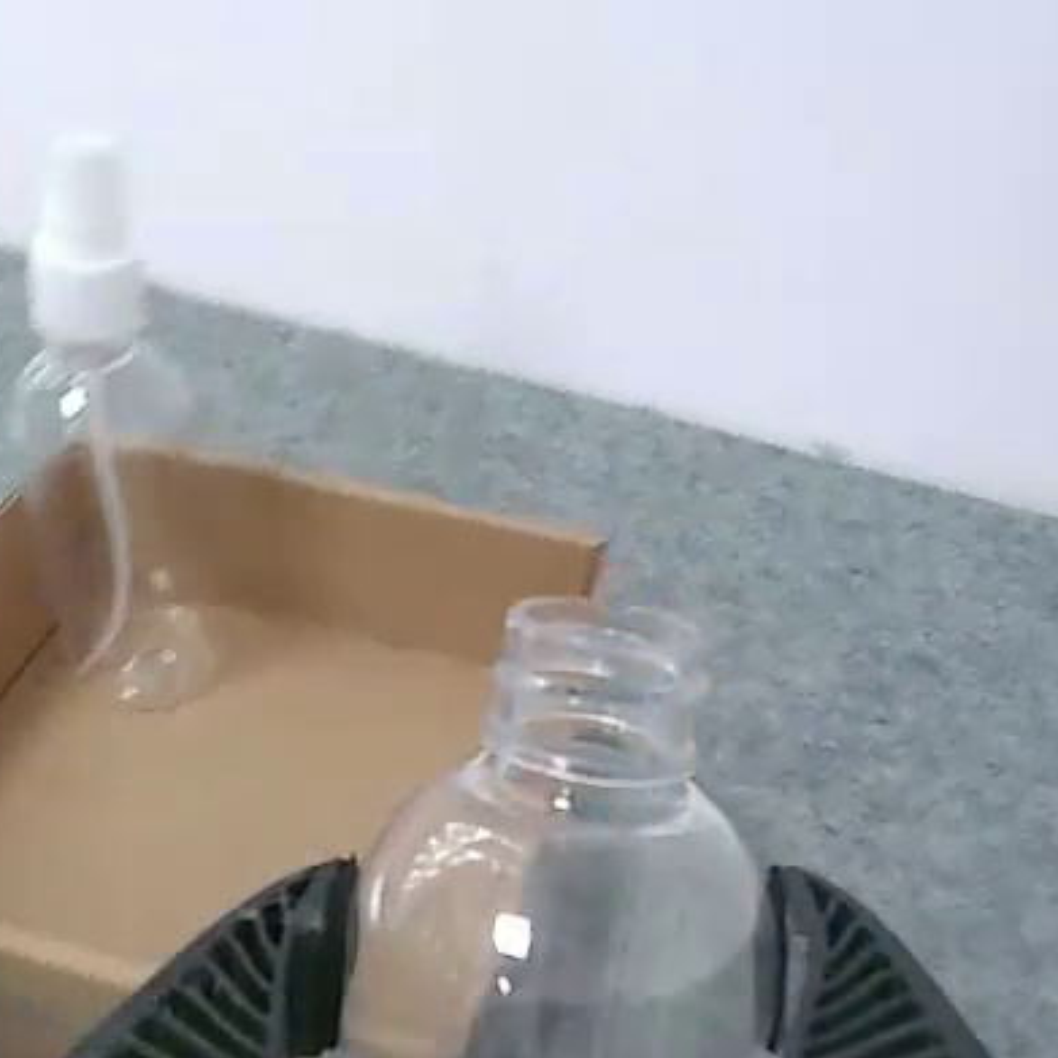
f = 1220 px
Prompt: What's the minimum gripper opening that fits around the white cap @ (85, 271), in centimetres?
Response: It measures about 1.9 cm.

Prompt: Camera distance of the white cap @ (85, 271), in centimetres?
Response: About 25.8 cm.

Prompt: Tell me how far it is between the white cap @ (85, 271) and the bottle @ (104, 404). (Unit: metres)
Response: About 0.032 m.

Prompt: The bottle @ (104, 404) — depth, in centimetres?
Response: That's 28.0 cm.

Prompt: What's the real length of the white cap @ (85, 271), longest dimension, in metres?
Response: 0.042 m, roughly.

